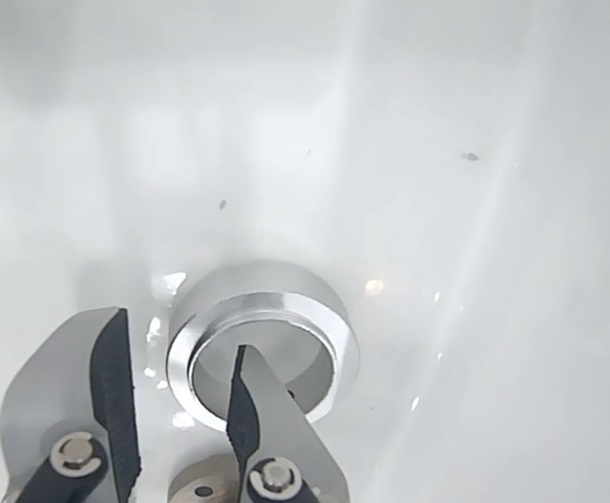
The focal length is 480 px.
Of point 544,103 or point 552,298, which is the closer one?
point 544,103

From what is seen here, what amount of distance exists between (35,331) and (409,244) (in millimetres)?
103

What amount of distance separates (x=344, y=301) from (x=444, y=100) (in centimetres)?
5.0

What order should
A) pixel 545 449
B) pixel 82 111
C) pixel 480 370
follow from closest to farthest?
pixel 82 111 < pixel 480 370 < pixel 545 449

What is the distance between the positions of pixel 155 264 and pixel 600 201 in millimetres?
106

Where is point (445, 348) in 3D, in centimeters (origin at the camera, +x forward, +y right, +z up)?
(14.8, 4.0, -2.8)

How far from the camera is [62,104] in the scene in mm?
99

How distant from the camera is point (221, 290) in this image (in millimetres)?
120

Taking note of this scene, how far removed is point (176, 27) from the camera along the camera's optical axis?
9.8cm

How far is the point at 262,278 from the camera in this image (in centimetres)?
12.1

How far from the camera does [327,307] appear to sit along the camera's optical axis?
0.123 meters

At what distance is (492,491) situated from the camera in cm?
18.8

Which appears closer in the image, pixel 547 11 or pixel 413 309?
pixel 547 11

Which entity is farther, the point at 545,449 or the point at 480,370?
the point at 545,449

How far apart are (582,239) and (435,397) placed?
5.7 cm

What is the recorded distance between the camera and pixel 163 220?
0.115 metres

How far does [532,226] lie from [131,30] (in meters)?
0.101

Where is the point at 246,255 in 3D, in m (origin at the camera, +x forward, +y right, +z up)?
(0.124, -0.014, -0.001)

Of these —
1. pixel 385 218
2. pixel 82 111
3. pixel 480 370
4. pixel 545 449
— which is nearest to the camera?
pixel 82 111

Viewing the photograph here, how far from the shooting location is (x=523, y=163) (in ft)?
0.412

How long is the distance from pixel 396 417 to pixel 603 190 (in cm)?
8.0

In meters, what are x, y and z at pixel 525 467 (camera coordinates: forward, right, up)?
(0.183, 0.080, -0.078)

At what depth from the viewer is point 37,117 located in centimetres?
9.9
